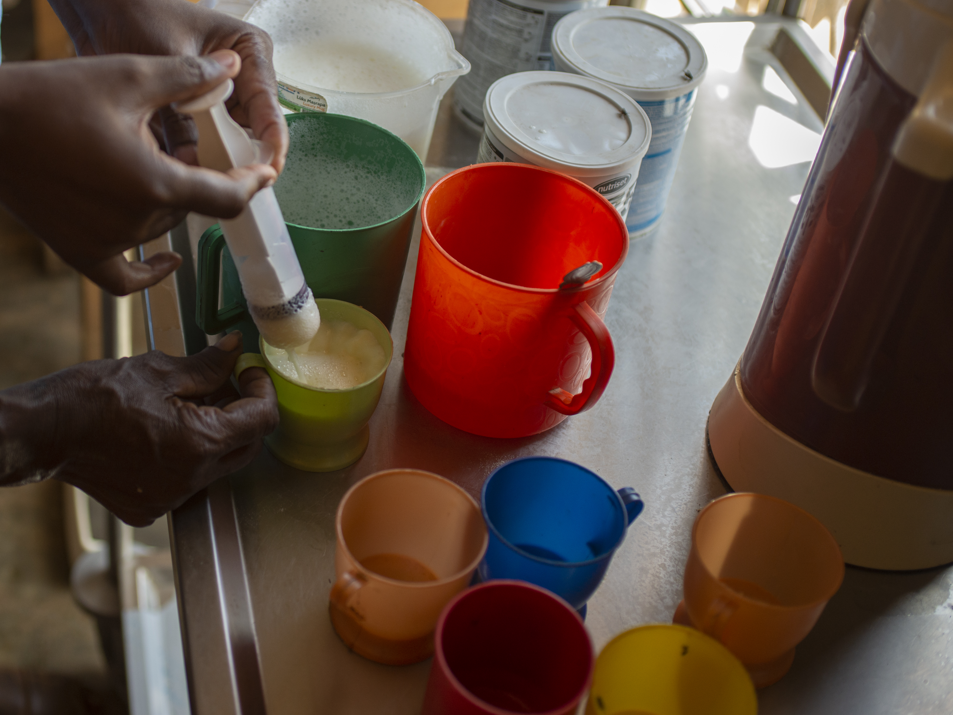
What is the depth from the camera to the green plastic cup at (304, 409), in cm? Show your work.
Opposite edges: (319, 298), (319, 471)
Actual span across the view ≈ 9.6 cm
Span in pixels = 471 − 298 = 173 px
Focal length ≈ 1550 px
Depth = focal length × actual span / span in pixels = 1550 × 9.6 / 173 = 86.0 cm
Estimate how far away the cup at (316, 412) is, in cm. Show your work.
Opposite edges: (321, 298), (319, 471)
Actual span across the view ≈ 9.6 cm
Span in pixels = √((321 − 319)² + (471 − 298)²) = 173 px
Depth = focal length × actual span / span in pixels = 1550 × 9.6 / 173 = 86.0 cm
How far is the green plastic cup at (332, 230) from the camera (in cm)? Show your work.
Opposite edges: (200, 238), (410, 237)
Actual span across the view ≈ 12.3 cm
Span in pixels = √((410 − 200)² + (238 − 237)²) = 210 px
Depth = focal length × actual span / span in pixels = 1550 × 12.3 / 210 = 90.8 cm
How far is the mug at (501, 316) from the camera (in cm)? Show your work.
Opposite edges: (515, 163), (515, 438)
Actual span across the view ≈ 15.8 cm
Span in pixels = 438 − 163 = 275 px
Depth = focal length × actual span / span in pixels = 1550 × 15.8 / 275 = 89.1 cm
